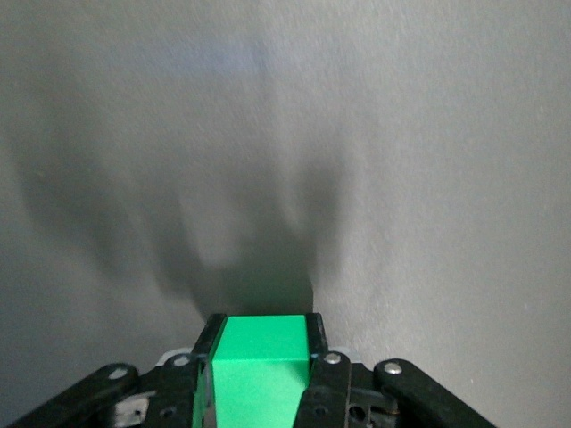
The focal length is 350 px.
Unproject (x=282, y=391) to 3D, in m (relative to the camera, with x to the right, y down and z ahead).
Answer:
(-0.002, 0.060, 0.118)

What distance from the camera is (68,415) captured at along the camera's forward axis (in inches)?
3.57

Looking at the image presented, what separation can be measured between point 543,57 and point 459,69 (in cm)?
3.3

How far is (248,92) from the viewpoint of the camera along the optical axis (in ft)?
0.447

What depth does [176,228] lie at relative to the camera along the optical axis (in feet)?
0.495

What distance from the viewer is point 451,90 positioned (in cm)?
13.8

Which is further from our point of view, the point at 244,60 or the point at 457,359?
the point at 457,359

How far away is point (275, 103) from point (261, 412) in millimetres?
115

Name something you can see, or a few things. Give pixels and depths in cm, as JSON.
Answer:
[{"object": "green cube", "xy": [260, 366], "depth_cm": 11.6}]

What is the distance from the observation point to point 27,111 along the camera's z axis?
5.36 inches

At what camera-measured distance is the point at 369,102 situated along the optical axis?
138 millimetres

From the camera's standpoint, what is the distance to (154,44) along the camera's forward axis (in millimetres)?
131

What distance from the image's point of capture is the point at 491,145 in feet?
0.472

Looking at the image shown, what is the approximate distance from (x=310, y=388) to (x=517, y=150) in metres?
0.129

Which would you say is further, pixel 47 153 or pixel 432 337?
pixel 432 337

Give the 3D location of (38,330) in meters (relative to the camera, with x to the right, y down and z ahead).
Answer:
(-0.119, 0.054, 0.163)

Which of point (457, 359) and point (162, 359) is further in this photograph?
point (457, 359)

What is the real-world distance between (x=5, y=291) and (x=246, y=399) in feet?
0.411
